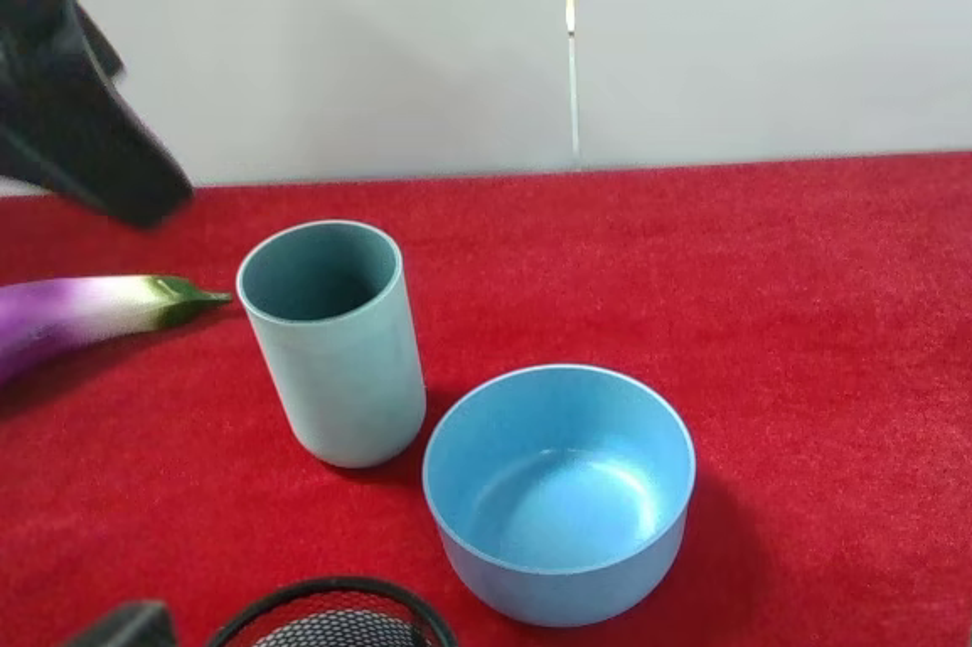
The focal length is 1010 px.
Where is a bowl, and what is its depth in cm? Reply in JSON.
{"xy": [560, 489], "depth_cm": 44.5}
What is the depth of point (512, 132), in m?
0.627
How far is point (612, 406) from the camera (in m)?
0.434
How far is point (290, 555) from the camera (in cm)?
43.4
